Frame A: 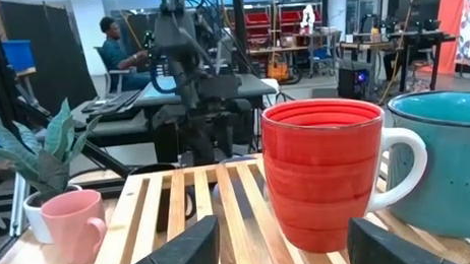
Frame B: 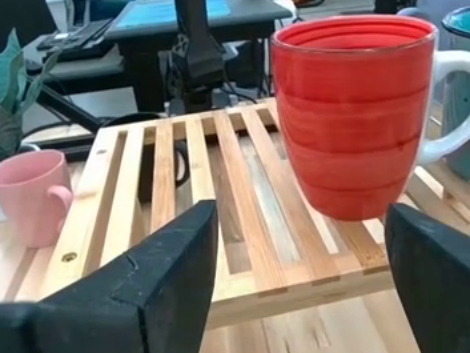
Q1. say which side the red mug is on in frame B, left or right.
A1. right

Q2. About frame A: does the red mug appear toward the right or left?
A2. right

